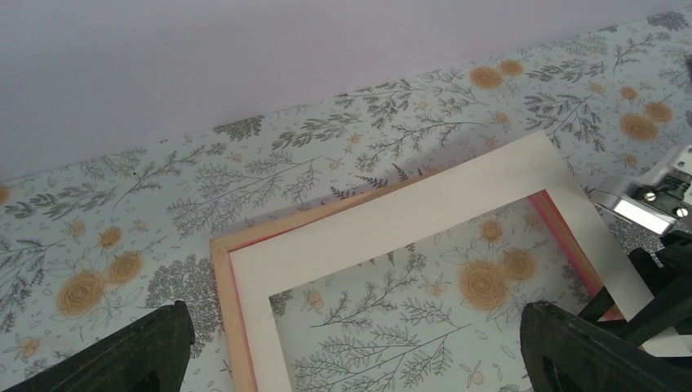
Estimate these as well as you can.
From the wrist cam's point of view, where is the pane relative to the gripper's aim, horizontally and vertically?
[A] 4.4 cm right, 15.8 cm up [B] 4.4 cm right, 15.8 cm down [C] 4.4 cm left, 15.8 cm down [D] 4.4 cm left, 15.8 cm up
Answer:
[B]
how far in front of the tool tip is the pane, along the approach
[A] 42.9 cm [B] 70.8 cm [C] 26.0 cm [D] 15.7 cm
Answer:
[D]
